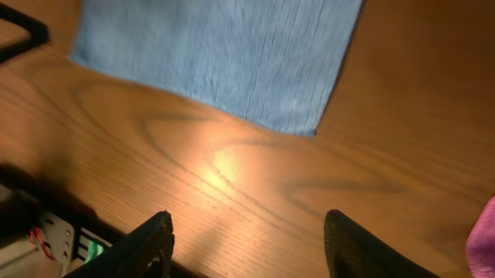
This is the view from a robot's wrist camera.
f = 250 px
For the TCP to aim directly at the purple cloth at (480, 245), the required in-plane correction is 20 centimetres to the right and 10 centimetres down.
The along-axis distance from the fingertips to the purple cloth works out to 8 centimetres.
